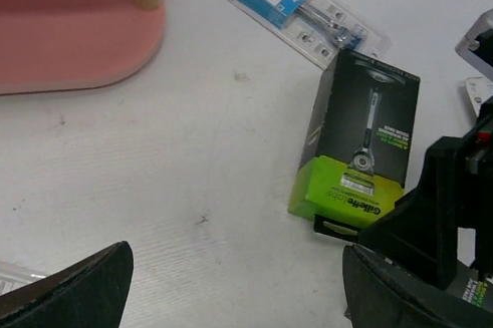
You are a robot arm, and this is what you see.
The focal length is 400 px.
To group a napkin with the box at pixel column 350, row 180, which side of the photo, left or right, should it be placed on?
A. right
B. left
A. right
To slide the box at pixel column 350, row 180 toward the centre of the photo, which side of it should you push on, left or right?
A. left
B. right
B. right
